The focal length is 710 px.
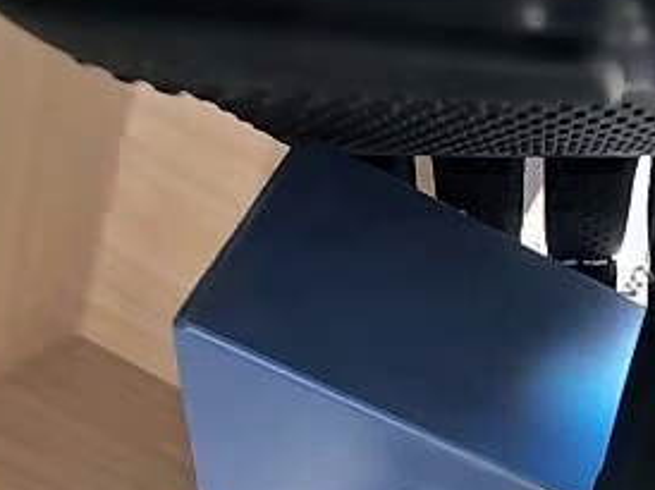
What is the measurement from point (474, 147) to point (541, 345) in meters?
0.03

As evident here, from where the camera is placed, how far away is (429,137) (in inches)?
3.37

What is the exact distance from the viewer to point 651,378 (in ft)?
0.19

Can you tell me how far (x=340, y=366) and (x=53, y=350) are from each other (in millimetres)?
812

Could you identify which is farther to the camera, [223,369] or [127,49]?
[223,369]

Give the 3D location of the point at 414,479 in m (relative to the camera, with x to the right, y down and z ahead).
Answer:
(0.011, 0.031, 0.094)

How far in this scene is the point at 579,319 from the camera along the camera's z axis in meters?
0.09

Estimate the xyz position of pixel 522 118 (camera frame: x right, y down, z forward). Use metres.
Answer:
(0.020, -0.013, 0.074)

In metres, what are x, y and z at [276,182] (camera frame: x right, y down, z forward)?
(-0.006, -0.007, 0.096)

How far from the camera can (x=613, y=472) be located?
0.07 metres

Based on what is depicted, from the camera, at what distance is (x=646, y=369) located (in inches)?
2.35

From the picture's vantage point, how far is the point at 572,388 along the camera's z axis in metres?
0.09

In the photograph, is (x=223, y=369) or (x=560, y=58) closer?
(x=560, y=58)

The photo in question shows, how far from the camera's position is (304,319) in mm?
92

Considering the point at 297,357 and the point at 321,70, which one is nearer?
the point at 321,70

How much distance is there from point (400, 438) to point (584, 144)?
4.1 centimetres

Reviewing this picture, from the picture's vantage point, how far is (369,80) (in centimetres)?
6.5

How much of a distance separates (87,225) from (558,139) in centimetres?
78.7

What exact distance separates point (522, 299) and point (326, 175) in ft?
0.10

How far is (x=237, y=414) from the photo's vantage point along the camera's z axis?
0.10 metres

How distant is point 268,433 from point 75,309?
0.81 m
